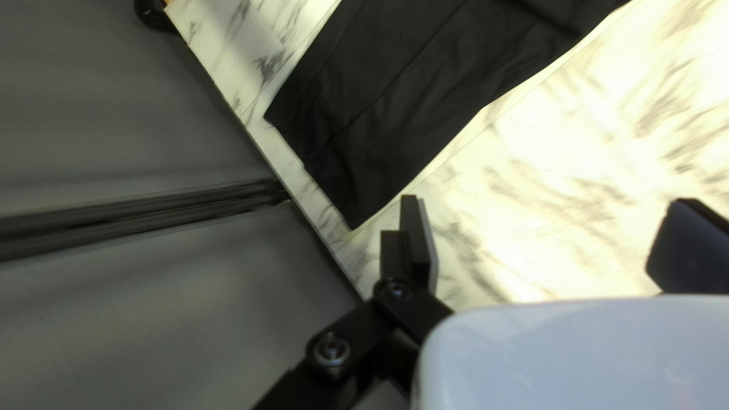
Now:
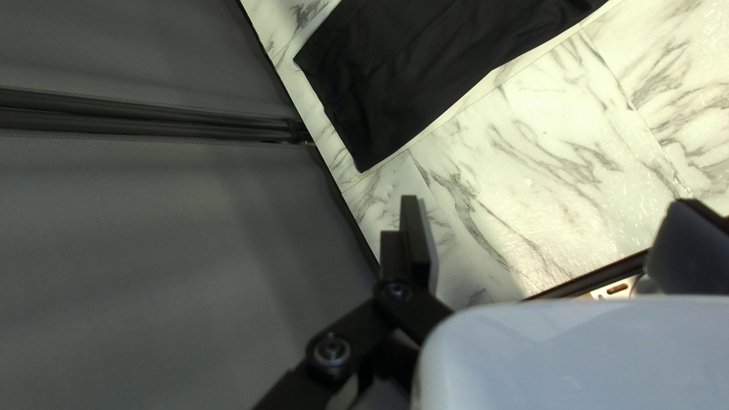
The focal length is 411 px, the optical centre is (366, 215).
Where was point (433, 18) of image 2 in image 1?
[409, 59]
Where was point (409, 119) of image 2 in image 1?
[396, 168]
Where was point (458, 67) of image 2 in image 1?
[443, 109]
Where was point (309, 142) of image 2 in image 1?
[291, 201]
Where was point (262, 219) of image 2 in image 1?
[250, 305]
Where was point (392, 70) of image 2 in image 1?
[371, 118]
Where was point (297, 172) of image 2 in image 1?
[282, 238]
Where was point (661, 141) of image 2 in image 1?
[677, 169]
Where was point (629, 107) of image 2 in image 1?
[637, 135]
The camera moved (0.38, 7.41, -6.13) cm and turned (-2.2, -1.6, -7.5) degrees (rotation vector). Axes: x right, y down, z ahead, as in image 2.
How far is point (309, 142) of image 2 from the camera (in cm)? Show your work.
In image 1: (291, 201)
Lens distortion: small
With the camera's turn undone = (291, 201) rotated by (2.2, 1.6, 7.5) degrees = (306, 176)
Parallax in y = 176 - 142 = 34 px
Pixels from centre = 176 - 215 = -39 px
Depth = (focal length * move down - pixels from centre * move ahead) / parallax = (411 * 7.41 - (-39) * (-6.13)) / 34 = (3045.51 - 239.07) / 34 = 2806.44 / 34 = 82.5 cm
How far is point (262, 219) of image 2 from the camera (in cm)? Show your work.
In image 1: (250, 305)
Lens distortion: small
With the camera's turn undone = (250, 305) rotated by (2.2, 1.6, 7.5) degrees = (253, 273)
Parallax in y = 273 - 219 = 54 px
Pixels from centre = 273 - 215 = 58 px
Depth = (focal length * move down - pixels from centre * move ahead) / parallax = (411 * 7.41 - 58 * (-6.13)) / 54 = (3045.51 - (-355.54)) / 54 = 3401.05 / 54 = 63.0 cm
